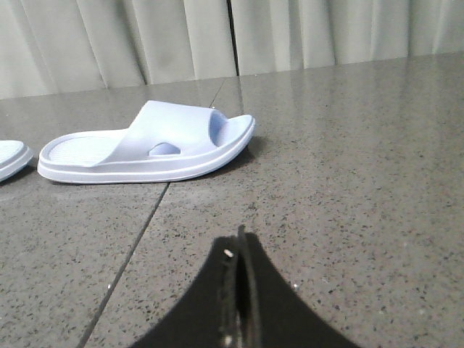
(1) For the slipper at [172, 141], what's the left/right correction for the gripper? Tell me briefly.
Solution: Estimate: 60 millimeters to the left.
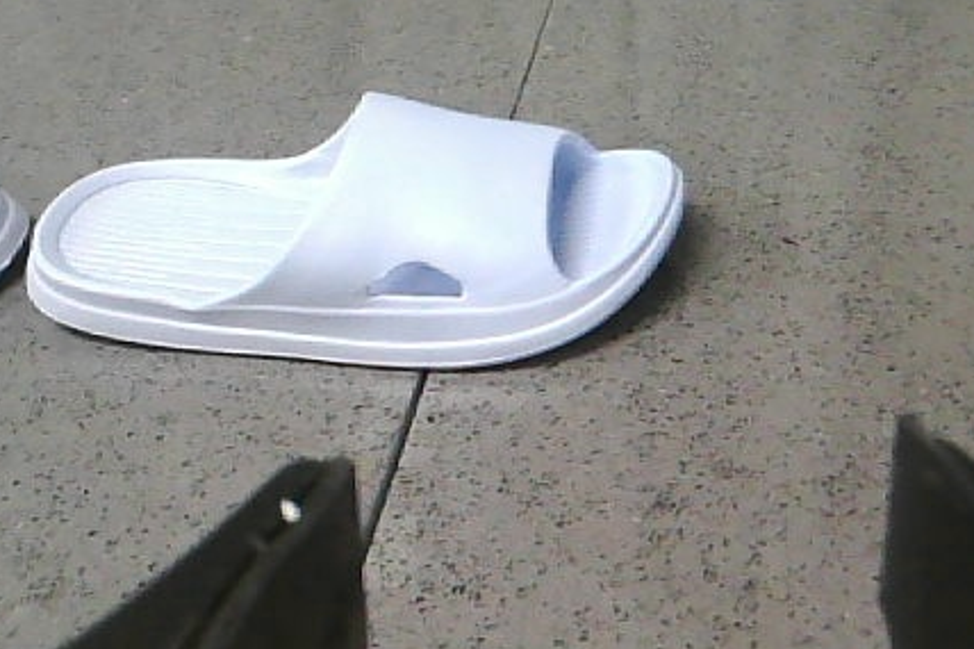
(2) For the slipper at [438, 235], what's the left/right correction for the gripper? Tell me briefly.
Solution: Estimate: 58 millimeters to the left.
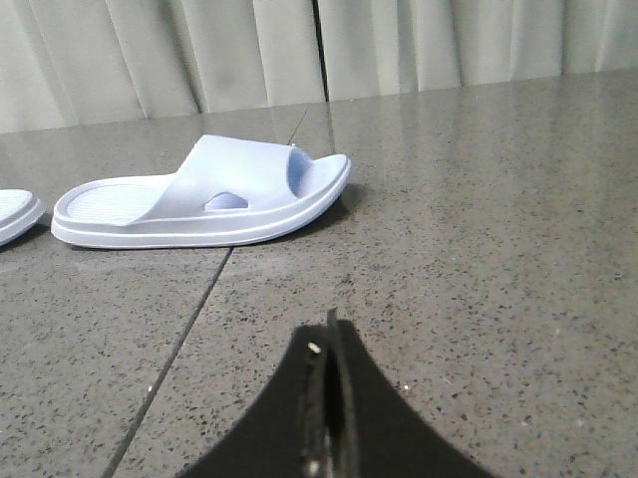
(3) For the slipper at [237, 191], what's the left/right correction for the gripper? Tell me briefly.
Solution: Estimate: 60 millimeters to the left.
